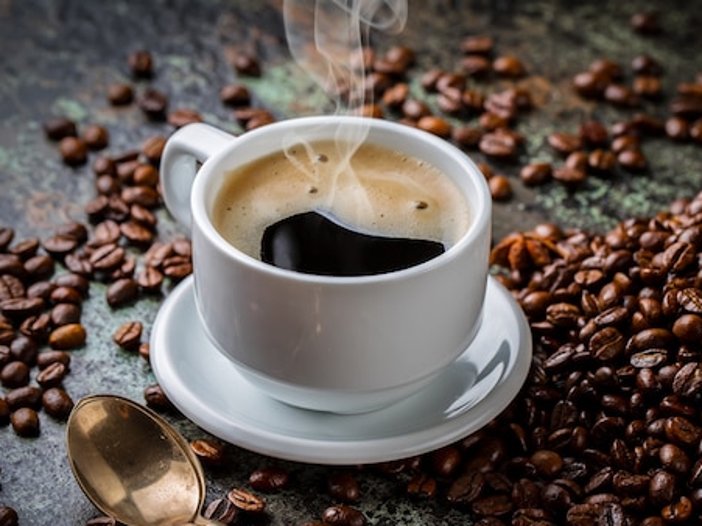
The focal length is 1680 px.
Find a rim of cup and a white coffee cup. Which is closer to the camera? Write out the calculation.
Rim of cup: pixel (374, 125), depth ≈ 60.2 cm
White coffee cup: pixel (327, 310), depth ≈ 53.5 cm
Depths: 53.5 < 60.2
Closer to the camera: white coffee cup
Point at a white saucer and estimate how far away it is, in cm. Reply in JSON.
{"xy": [329, 430], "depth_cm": 57.5}
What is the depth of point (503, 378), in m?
0.59
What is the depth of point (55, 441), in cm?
59.9
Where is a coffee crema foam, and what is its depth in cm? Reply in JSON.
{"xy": [340, 193], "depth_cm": 59.2}
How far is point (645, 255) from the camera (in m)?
0.65
